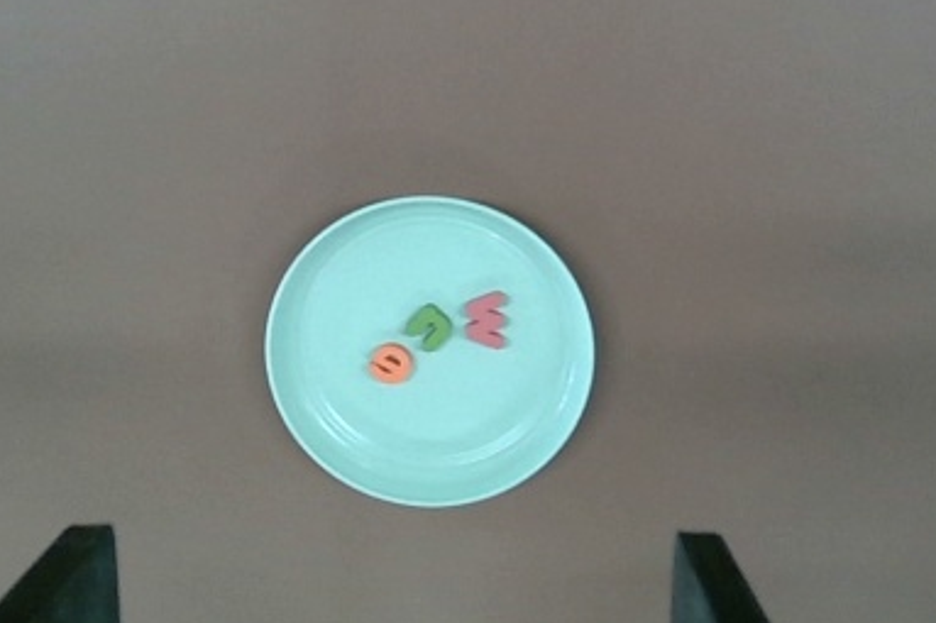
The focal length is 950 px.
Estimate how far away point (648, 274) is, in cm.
57.8
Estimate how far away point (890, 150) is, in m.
0.558
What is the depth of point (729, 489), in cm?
60.5
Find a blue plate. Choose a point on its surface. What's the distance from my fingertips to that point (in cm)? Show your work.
Where the fingertips would meet: at (403, 553), depth ≈ 16.4 cm
Blue plate: at (387, 296), depth ≈ 58.3 cm
Ahead = object depth − fingertip depth = 58.3 − 16.4 = 41.9 cm
Right of the fingertips ≈ -3.7 cm
Down from the fingertips ≈ -0.6 cm
Straight-line distance = √(ahead² + right² + down²) = √(41.9² + (-3.7)² + (-0.6)²) = 42.1 cm
